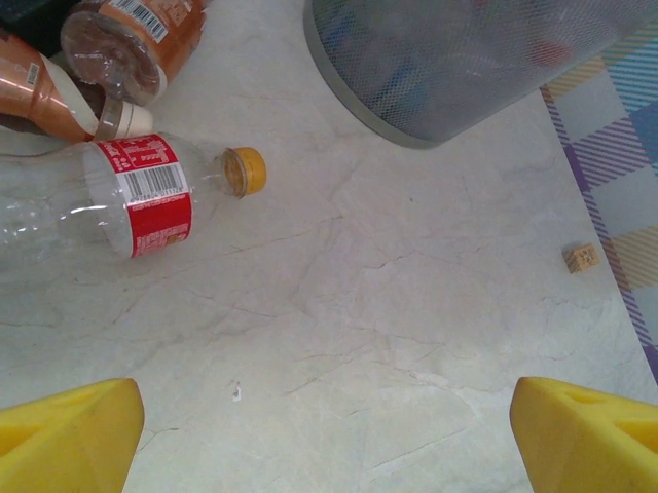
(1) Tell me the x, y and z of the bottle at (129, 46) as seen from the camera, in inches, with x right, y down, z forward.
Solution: (-4.1, -4.2, 8.4)
